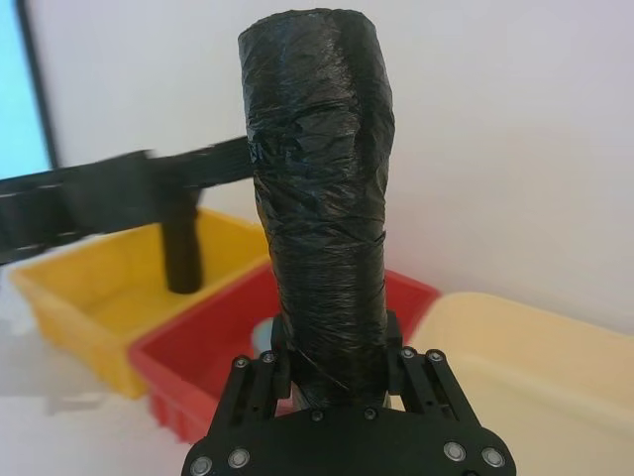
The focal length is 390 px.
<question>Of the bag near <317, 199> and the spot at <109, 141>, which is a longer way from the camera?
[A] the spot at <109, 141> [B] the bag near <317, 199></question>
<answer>[A] the spot at <109, 141></answer>
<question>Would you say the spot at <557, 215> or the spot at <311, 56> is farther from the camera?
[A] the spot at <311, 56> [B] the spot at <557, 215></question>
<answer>[B] the spot at <557, 215></answer>
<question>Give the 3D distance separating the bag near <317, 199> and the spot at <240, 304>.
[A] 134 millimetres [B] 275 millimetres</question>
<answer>[B] 275 millimetres</answer>
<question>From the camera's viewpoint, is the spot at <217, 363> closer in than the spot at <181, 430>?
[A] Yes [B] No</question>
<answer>[B] No</answer>
